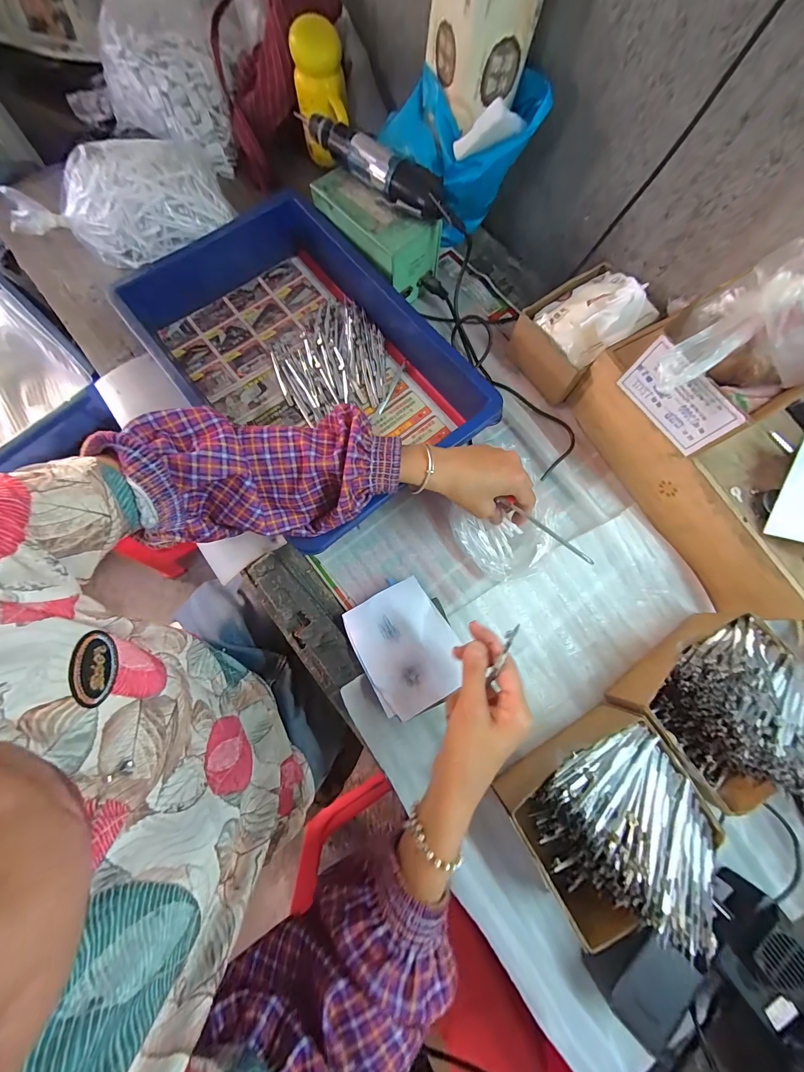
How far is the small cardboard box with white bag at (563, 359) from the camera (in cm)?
46.8
